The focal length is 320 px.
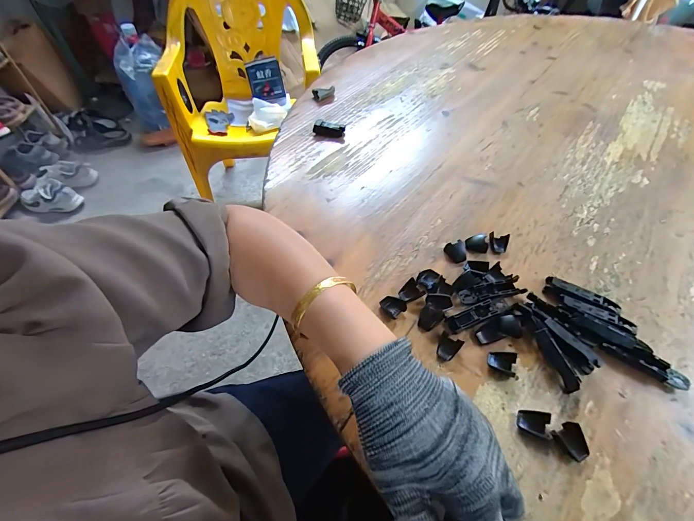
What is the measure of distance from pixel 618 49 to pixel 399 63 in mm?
474

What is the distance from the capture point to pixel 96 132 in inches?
77.47

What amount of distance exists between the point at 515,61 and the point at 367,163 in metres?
0.47

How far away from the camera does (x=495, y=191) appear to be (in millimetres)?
411

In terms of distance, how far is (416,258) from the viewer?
345 mm

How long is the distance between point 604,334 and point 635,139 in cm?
38.2

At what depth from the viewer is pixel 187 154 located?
1356mm

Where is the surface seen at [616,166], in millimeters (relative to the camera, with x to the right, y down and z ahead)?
(373, -130, 445)

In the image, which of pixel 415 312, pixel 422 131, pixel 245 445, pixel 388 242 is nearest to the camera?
pixel 415 312

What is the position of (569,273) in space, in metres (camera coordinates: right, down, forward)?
(0.232, 0.013, 0.334)

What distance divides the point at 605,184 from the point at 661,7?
2.01m

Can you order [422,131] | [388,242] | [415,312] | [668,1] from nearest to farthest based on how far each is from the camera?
1. [415,312]
2. [388,242]
3. [422,131]
4. [668,1]

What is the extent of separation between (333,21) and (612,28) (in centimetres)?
176.6

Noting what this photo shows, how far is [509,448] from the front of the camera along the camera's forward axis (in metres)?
0.24

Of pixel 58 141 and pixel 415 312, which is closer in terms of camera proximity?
pixel 415 312

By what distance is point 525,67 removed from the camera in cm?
63.2

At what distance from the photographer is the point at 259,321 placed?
3.848ft

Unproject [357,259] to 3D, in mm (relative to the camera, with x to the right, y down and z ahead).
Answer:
(11, -1, 343)

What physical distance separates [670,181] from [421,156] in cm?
32.6

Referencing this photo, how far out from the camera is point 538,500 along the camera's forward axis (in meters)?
0.22

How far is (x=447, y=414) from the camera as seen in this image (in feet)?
0.58

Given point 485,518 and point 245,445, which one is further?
point 245,445

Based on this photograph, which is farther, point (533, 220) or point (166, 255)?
point (533, 220)
